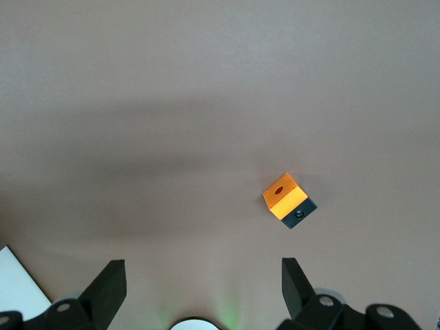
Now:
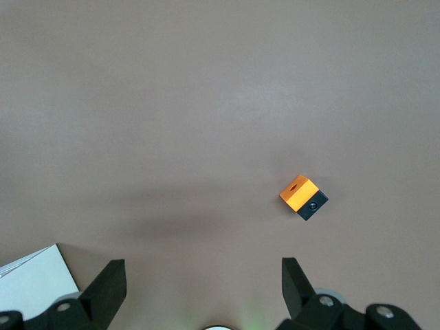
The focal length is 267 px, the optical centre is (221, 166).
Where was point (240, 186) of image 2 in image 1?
[219, 185]
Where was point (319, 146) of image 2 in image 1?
[311, 141]
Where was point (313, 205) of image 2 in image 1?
[299, 213]
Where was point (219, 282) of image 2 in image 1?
[195, 279]
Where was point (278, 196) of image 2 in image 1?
[261, 195]
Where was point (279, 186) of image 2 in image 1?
[262, 185]
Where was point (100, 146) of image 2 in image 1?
[46, 139]
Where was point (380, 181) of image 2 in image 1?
[374, 180]
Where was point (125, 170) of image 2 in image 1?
[81, 166]
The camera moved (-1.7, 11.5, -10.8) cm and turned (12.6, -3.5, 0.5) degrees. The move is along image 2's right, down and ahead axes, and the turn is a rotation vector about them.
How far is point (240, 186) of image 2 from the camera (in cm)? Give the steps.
Same point in image 1: (219, 185)
Lens distortion: small
Corrected for the turn = (219, 185) rotated by (-12.6, 3.5, -0.5) degrees = (236, 246)
Shift in y = 246 − 186 = 60 px
Pixels from centre = 246 − 166 = 80 px
Depth = (focal length × move down − pixels from centre × move ahead) / shift = (267 × 11.5 − 80 × (-10.8)) / 60 = (3070.5 − (-864)) / 60 = 3934.5 / 60 = 65.6 cm
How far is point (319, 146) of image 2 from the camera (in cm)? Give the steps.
Same point in image 1: (311, 141)
Lens distortion: small
Corrected for the turn = (311, 141) rotated by (-12.6, 3.5, -0.5) degrees = (330, 199)
Shift in y = 199 − 146 = 53 px
Pixels from centre = 199 − 166 = 33 px
Depth = (focal length × move down − pixels from centre × move ahead) / shift = (267 × 11.5 − 33 × (-10.8)) / 53 = (3070.5 − (-356.4)) / 53 = 3426.9 / 53 = 64.7 cm
